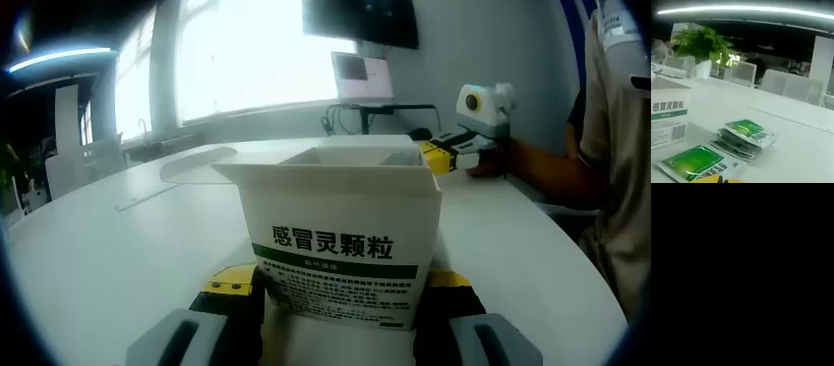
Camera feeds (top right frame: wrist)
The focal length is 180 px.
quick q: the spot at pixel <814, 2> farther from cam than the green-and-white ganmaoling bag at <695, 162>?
yes

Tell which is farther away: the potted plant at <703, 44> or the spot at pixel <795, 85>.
The farther one is the spot at pixel <795, 85>.

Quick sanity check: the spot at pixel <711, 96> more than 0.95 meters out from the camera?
no

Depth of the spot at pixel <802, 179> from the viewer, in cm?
Somewhere near 19 centimeters.

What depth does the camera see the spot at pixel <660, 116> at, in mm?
The camera is 179 millimeters from the spot at pixel <660, 116>.

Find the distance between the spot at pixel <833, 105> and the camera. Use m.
About 2.66 meters.

